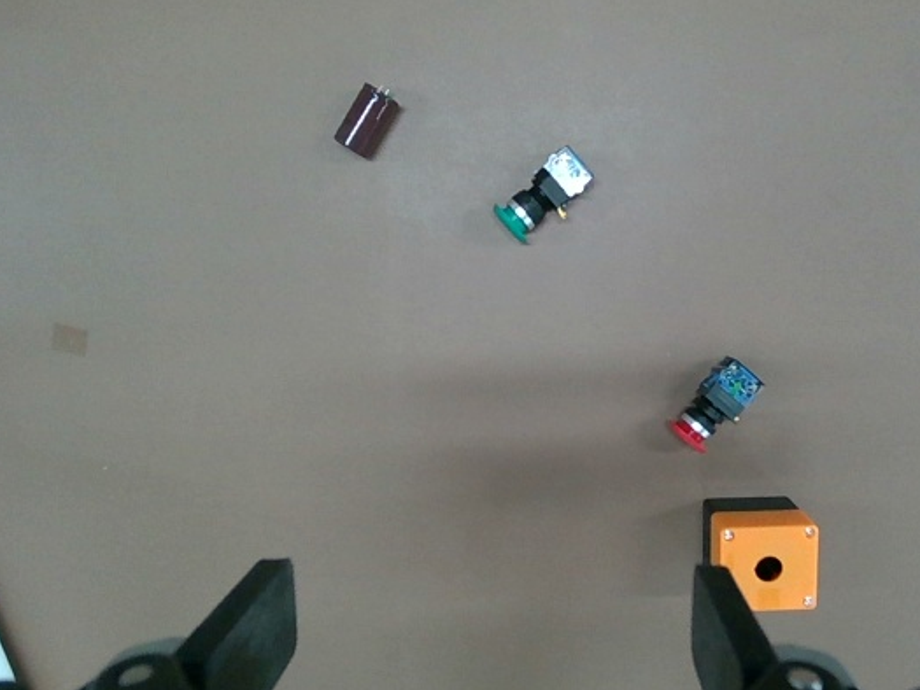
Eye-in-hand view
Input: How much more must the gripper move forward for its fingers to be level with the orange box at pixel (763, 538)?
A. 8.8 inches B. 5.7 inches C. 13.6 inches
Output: C. 13.6 inches
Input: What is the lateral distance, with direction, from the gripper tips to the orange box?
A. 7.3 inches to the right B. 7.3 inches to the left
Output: A. 7.3 inches to the right
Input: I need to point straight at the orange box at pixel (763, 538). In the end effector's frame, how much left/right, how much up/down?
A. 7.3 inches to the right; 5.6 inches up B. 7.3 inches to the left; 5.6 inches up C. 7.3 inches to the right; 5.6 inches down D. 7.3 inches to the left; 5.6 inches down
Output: C. 7.3 inches to the right; 5.6 inches down
